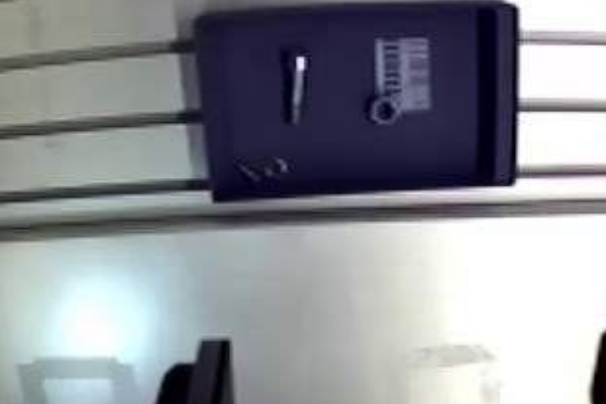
Would the black tray near column 459, row 136 make it through a 6 centimeters-wide passage? Write 1 for yes and 0 for no. 0
Need depth of the slim metal bolt near column 297, row 77 from the camera. I need it in cm. 48.8 centimeters
How far does the black tray near column 459, row 136 extend at its longest? I need it in cm. 20.9 centimeters
